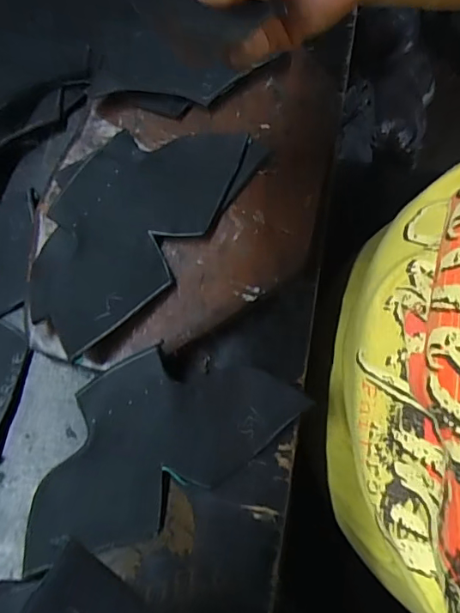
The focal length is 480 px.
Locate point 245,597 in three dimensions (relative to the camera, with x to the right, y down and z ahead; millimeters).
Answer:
(8, 155, 256)

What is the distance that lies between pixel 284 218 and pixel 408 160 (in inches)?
33.99

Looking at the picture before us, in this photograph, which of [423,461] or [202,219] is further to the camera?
[202,219]

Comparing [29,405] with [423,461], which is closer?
[423,461]

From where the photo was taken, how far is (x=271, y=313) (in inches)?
12.04

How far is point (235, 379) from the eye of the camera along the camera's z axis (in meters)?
0.283

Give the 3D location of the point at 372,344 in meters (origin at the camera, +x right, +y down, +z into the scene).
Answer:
(0.075, 0.020, 0.253)

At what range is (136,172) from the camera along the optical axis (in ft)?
1.012

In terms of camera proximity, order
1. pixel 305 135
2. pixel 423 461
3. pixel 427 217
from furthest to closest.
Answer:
pixel 305 135
pixel 427 217
pixel 423 461

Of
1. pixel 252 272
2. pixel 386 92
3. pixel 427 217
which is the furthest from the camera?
pixel 386 92

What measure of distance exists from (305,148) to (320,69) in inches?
2.54

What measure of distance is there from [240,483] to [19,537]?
0.128m

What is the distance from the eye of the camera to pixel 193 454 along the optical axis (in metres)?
0.275

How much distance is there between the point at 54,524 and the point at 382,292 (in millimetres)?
219

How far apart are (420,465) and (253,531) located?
103mm

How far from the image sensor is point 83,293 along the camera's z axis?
284 mm

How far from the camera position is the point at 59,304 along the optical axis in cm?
28.3

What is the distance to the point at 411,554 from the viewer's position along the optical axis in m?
0.215

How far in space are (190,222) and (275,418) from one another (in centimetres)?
12.9

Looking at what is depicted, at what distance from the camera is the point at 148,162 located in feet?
1.025

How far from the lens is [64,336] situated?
0.894ft

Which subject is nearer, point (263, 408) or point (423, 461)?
point (423, 461)

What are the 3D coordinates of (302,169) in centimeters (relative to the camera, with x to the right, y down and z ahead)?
(4.8, -9.1, 31.8)
